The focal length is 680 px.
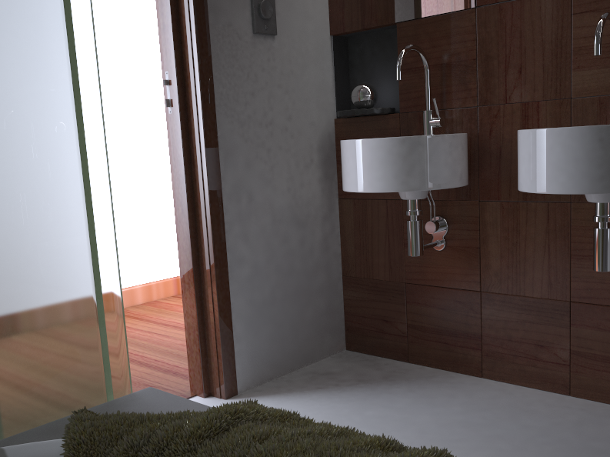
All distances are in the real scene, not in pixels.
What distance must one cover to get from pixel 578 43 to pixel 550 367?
103 cm

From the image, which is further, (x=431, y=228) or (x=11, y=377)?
(x=431, y=228)

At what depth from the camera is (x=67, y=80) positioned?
1.10 m

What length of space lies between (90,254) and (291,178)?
4.84 ft

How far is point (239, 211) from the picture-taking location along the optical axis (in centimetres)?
237

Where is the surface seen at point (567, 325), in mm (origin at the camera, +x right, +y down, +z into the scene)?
(845, 311, 2176)

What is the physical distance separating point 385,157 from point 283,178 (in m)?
0.55

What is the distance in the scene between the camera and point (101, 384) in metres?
1.16

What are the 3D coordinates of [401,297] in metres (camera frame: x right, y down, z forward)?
(0.37, 0.26, 2.61)

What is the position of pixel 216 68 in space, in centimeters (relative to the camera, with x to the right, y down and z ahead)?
(-29, -53, 228)

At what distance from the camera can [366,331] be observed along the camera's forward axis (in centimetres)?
275

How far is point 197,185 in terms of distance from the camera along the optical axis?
2297 millimetres

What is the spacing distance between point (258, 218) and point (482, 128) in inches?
32.7

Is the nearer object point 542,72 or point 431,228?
point 542,72

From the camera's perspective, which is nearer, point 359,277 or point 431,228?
point 431,228

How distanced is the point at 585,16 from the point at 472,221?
729 millimetres

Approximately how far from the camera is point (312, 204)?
8.69 ft

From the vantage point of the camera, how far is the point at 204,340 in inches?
93.5

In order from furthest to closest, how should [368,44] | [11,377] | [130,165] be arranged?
[130,165] → [368,44] → [11,377]

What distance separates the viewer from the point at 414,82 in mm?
2450

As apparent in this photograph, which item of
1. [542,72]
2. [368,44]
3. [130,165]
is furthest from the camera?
[130,165]

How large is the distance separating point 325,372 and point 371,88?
1.08m

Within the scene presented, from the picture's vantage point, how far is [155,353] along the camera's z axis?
2.94m
